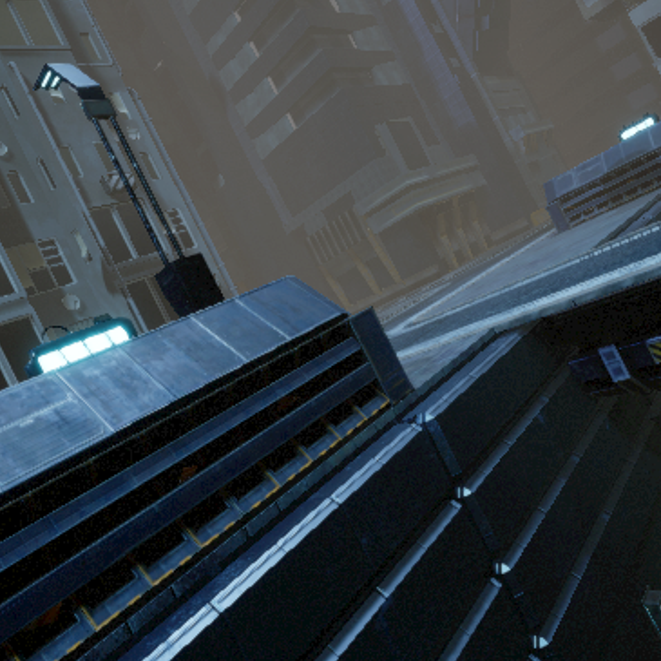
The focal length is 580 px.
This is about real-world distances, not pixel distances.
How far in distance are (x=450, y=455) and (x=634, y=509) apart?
437 cm

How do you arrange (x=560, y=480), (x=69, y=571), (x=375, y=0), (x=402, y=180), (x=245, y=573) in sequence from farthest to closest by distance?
1. (x=375, y=0)
2. (x=402, y=180)
3. (x=560, y=480)
4. (x=245, y=573)
5. (x=69, y=571)

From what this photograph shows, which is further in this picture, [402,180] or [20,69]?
[402,180]

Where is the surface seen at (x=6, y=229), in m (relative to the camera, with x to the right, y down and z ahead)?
(-11.51, -3.58, 19.46)

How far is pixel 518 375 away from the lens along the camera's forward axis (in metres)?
8.30

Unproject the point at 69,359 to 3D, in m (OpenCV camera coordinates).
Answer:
(-2.85, 0.32, 6.06)

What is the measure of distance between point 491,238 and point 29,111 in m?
32.3

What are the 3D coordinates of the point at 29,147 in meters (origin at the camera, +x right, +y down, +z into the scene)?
(-11.19, -6.78, 20.41)

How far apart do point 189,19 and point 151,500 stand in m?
44.6

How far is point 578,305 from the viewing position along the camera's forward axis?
346 inches

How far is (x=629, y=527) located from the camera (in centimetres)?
902

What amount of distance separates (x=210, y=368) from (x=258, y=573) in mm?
1929

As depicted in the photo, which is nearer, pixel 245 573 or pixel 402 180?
pixel 245 573

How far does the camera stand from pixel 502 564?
6825 millimetres

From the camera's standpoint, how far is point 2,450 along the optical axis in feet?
13.7

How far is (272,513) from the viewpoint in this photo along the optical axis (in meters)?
5.32

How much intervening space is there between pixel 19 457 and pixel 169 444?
119 centimetres

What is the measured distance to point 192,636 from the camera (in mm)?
4045

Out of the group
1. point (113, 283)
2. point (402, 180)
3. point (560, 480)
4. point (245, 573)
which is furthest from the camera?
point (402, 180)

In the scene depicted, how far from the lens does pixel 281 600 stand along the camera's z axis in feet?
15.1

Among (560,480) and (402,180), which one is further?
(402,180)

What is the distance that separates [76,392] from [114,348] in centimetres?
68

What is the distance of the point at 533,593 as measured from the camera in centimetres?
691
